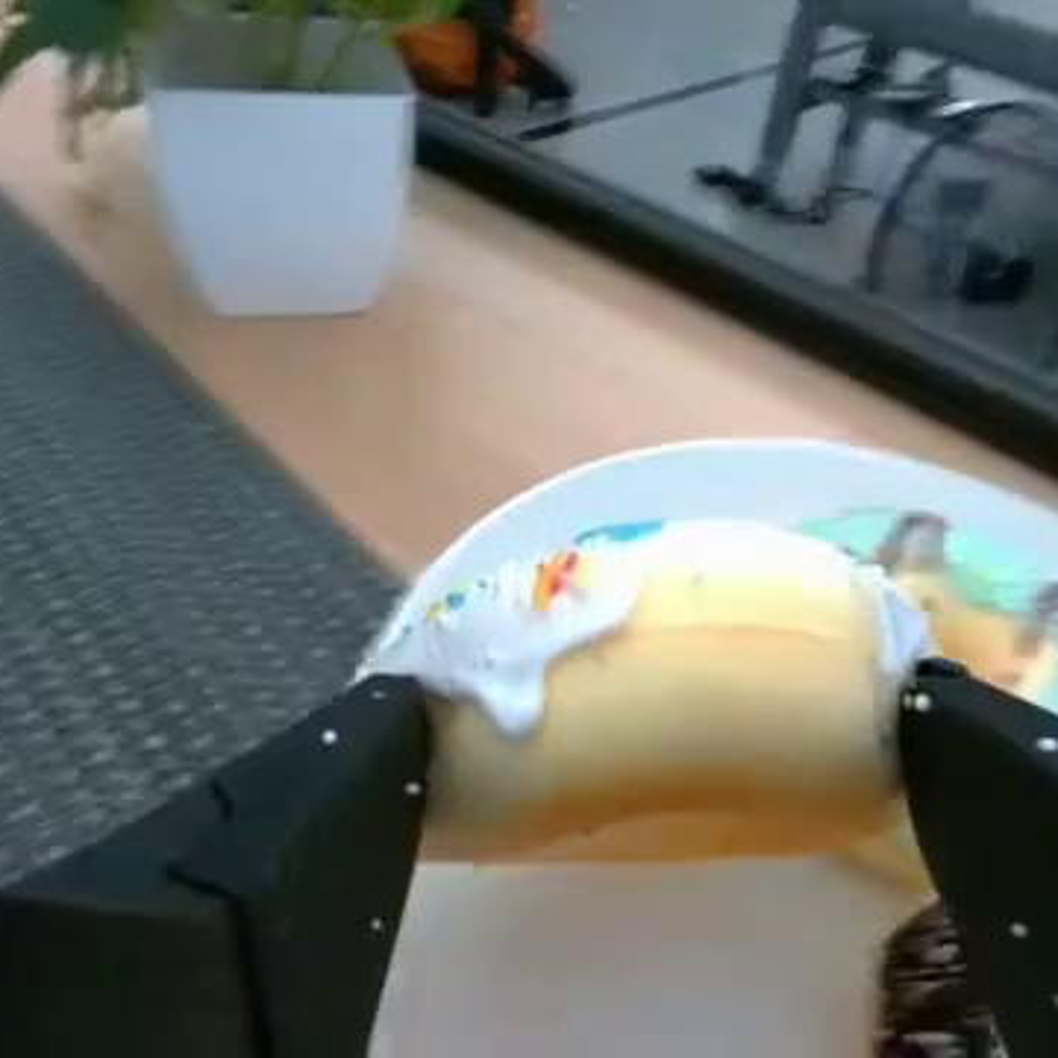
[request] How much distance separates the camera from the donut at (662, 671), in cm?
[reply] about 9.3 centimeters
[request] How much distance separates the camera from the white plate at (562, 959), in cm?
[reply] about 15.0 centimeters
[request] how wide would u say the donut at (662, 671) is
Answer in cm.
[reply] about 4.8 centimeters
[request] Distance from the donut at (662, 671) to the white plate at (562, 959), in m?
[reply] about 0.078 meters
